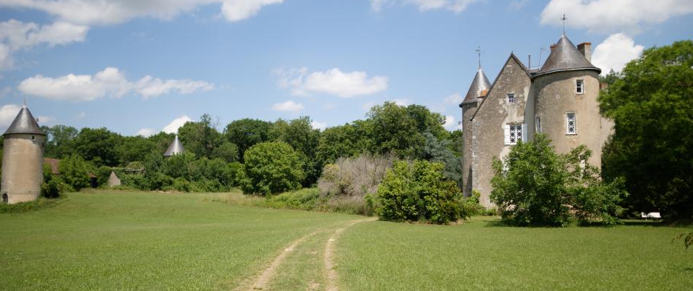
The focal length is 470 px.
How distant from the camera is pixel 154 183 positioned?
7050 cm

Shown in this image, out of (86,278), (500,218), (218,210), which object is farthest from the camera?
(218,210)

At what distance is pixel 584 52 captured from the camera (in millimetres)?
34029

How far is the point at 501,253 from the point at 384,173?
95.3 feet

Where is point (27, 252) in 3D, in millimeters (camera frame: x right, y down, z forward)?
(-12277, 4131, 17903)

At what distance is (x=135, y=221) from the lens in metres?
37.2

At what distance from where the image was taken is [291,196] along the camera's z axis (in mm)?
49353

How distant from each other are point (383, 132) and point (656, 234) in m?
36.9

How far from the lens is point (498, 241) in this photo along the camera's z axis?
19118 millimetres

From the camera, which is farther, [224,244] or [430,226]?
[430,226]

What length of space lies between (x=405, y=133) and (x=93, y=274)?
4504 centimetres

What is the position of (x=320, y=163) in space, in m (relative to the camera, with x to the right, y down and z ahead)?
(-3.81, 2.60, 68.65)

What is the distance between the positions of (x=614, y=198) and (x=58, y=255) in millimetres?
26795

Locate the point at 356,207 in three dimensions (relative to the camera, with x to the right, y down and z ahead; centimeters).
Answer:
(90, 547, 4140)

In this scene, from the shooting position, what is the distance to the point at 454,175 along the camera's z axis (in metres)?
50.2

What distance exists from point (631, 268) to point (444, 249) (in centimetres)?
559

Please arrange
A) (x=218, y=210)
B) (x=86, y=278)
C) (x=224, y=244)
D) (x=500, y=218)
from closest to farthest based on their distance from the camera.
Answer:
(x=86, y=278) → (x=224, y=244) → (x=500, y=218) → (x=218, y=210)

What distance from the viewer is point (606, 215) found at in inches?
1028

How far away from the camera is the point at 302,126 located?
72.8 metres

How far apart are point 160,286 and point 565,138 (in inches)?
1134

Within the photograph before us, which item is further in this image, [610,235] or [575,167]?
[575,167]

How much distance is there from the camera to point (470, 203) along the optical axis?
33.0 meters

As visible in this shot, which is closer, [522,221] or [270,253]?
[270,253]
